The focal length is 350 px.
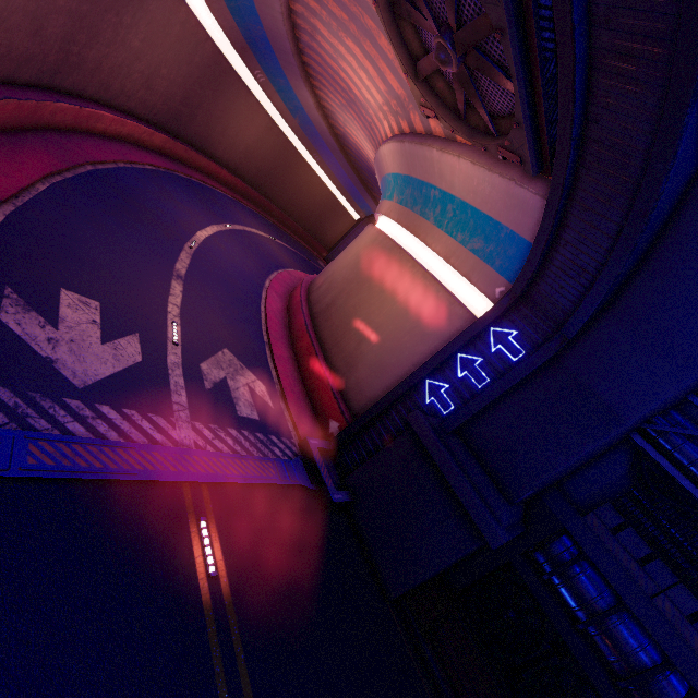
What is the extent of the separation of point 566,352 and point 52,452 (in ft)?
41.5

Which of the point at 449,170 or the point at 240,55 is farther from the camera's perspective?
the point at 240,55

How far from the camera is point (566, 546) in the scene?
12344 mm

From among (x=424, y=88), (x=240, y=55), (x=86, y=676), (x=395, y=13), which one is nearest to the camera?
(x=86, y=676)

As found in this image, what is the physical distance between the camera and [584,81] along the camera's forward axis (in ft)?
21.7

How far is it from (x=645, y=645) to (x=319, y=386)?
13688 mm

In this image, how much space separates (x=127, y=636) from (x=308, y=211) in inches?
1894

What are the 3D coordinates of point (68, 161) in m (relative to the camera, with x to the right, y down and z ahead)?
(-10.98, -7.31, 13.64)

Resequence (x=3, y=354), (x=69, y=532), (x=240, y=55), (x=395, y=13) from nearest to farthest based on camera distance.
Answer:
(x=69, y=532) → (x=3, y=354) → (x=395, y=13) → (x=240, y=55)

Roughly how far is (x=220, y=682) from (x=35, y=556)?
142 inches

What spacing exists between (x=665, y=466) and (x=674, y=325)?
4.91 meters

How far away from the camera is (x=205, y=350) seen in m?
12.3

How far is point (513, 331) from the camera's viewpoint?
38.0 ft

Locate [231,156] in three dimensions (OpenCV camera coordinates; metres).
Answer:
(-11.02, -18.10, 32.81)

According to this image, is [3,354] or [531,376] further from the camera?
[531,376]

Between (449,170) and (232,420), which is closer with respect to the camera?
(232,420)

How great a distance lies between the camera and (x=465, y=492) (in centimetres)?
1019

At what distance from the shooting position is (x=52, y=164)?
41.6 ft

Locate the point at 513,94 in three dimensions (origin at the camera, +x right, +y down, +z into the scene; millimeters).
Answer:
(4064, -6305, 8641)

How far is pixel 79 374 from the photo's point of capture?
25.5 feet

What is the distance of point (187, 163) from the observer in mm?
28219

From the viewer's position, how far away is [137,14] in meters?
14.9

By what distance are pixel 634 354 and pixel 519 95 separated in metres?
6.98
